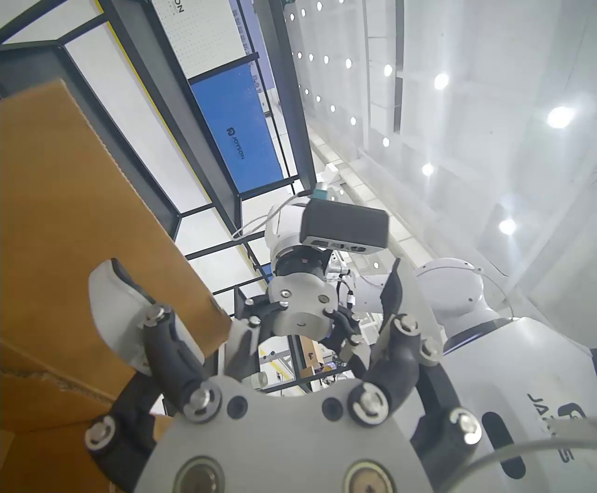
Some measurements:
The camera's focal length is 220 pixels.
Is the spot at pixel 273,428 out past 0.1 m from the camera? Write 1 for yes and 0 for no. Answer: 0
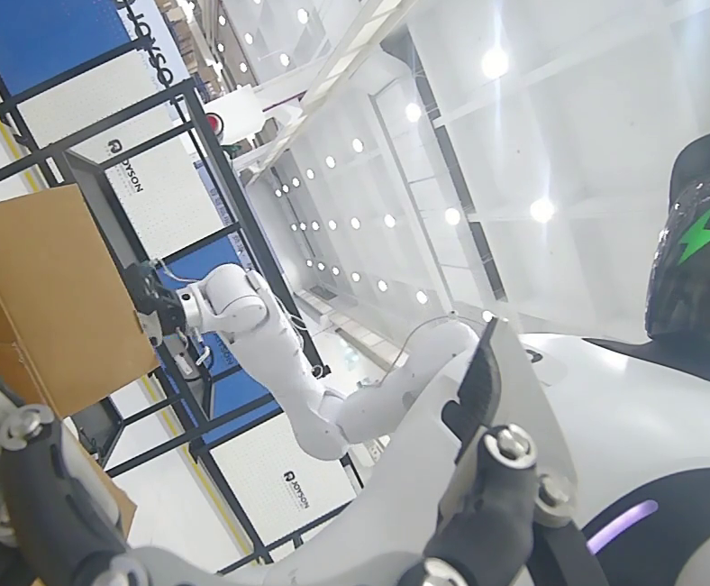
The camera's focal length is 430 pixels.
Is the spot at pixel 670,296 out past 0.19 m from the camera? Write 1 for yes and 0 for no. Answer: 1
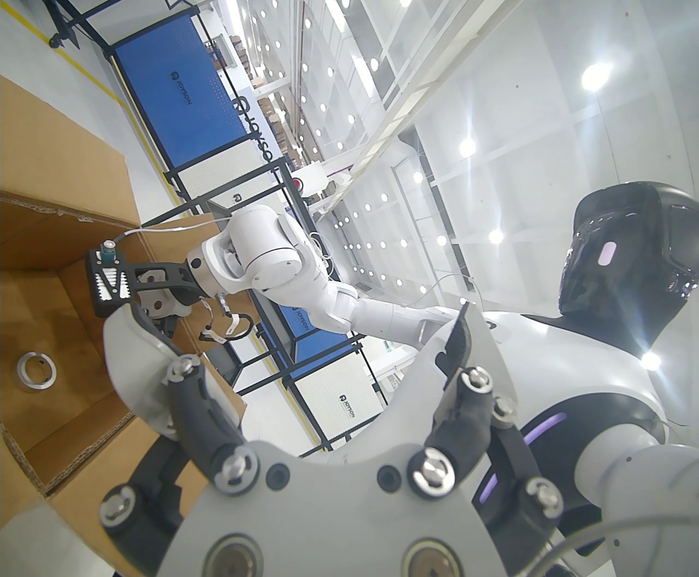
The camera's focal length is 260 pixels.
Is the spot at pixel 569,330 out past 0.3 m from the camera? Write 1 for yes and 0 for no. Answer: 1
